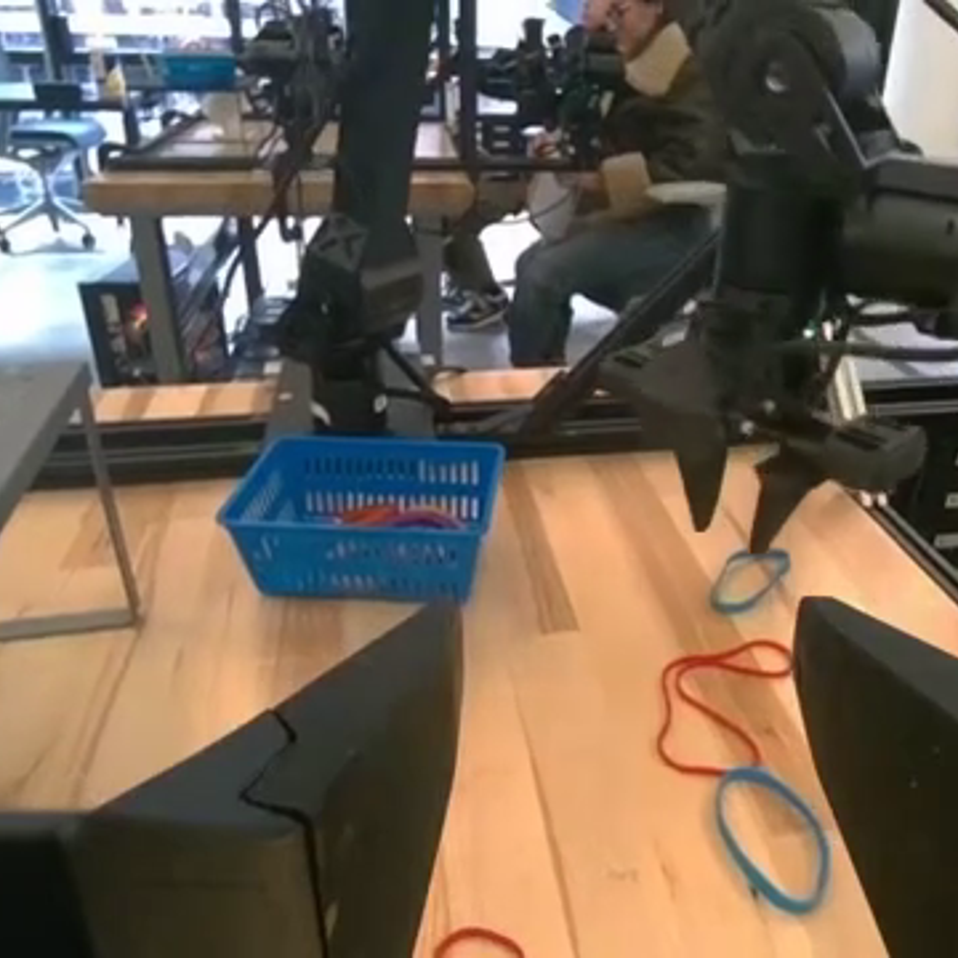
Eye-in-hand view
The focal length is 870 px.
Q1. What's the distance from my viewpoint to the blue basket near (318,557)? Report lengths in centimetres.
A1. About 49.3 cm from the camera.

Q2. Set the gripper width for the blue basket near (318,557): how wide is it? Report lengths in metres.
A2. roughly 0.159 m

